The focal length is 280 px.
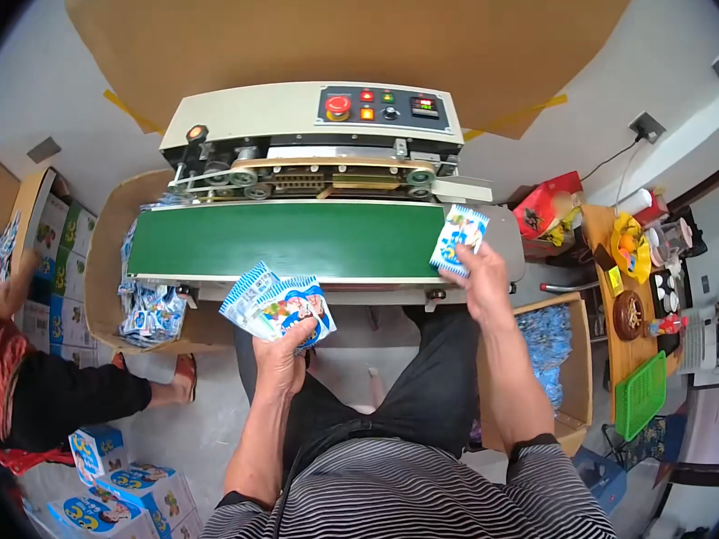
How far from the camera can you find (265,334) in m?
0.363

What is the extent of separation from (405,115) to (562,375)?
89.3 centimetres

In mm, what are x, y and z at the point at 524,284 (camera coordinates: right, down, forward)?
(807, 79, 1208)

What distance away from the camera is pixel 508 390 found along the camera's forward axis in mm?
337

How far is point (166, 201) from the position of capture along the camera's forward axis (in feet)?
2.602

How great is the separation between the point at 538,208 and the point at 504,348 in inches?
31.82

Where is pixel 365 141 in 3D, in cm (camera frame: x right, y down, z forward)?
(0.8, -20.4, 41.6)

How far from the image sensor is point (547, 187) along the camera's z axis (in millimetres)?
848

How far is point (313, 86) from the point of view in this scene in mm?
425

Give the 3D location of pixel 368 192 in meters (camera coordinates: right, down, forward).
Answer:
(0.016, -0.141, 0.504)

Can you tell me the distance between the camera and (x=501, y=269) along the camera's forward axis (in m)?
0.368

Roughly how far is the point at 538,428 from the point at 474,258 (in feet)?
0.919

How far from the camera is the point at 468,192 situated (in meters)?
0.480

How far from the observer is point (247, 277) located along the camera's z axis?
0.353 metres

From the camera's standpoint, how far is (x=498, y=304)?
351 millimetres
